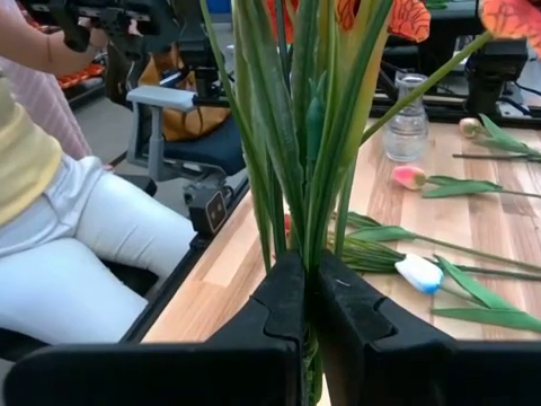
Out of point (x=43, y=254) and point (x=355, y=28), the one further from the camera is point (x=43, y=254).
Depth comparison of point (x=214, y=182) and point (x=169, y=289): the farther is point (x=214, y=182).
Along the viewing axis, point (x=63, y=228) lies beyond point (x=389, y=237) by 23.7 centimetres.
In the real scene, point (x=43, y=254) and point (x=355, y=28) are separated by 71.7 centimetres, point to point.
